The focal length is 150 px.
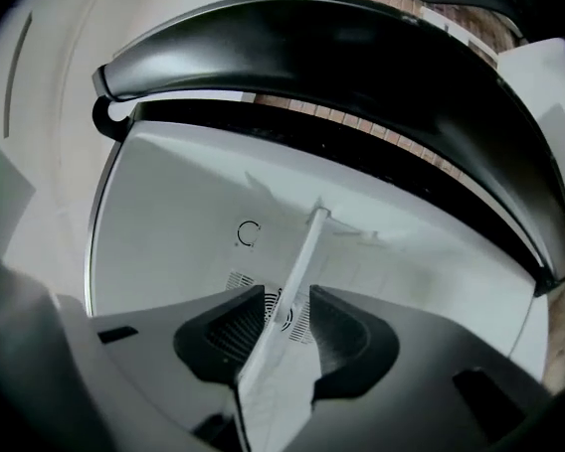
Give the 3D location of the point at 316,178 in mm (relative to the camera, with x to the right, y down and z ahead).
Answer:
(14, -19, 57)

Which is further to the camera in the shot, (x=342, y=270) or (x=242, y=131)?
(x=342, y=270)

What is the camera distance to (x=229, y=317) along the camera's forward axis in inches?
2.68

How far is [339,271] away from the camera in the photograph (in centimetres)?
25.0

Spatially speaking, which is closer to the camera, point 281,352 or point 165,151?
point 165,151

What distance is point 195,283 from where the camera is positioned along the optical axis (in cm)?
23.6

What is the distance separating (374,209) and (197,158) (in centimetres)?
11.7

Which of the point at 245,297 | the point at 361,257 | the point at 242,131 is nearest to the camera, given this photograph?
the point at 242,131

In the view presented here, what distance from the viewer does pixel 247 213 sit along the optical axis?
26.9 centimetres

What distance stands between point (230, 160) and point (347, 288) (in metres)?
0.266

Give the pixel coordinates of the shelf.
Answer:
(299, 260)

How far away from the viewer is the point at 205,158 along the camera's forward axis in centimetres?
9.3

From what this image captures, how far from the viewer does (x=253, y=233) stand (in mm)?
268

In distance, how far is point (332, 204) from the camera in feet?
0.307

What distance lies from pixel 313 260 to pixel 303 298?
7.1cm

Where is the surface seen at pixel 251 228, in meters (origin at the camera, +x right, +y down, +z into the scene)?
(-0.057, 0.006, 0.269)

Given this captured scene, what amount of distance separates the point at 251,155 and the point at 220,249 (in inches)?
9.58

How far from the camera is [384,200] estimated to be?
5.3 centimetres
